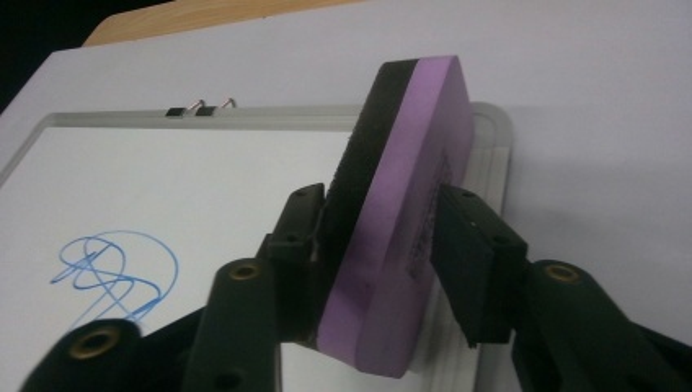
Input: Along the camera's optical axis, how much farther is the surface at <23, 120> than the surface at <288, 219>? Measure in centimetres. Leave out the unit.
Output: 34.3
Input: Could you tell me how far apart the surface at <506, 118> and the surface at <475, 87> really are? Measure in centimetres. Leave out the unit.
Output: 3.8
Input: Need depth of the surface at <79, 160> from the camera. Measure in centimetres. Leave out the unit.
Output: 30.2
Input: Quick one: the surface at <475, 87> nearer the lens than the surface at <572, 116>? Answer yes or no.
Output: No.
